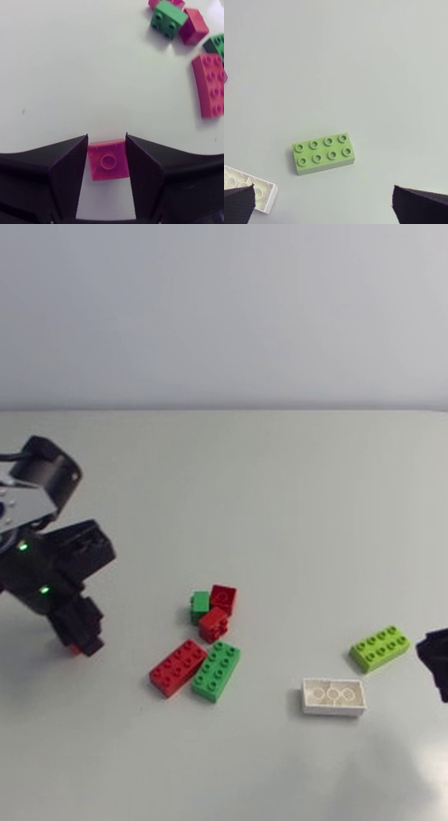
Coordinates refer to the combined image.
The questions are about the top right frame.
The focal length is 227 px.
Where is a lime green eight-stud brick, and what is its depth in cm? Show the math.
Pixel: (327, 153)
Endpoints: (294, 159), (351, 146)
Size in pixels = √((351 - 294)² + (159 - 146)²) = 58 px
True size ≈ 6.1 cm
Distance from the camera = focal length · true size / size in pixels = 227 · 6.1 / 58 = 23.9 cm
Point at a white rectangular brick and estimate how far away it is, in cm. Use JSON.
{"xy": [231, 178], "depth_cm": 22.2}
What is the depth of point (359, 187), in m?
0.240
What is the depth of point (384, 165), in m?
0.251
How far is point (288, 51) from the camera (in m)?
0.333
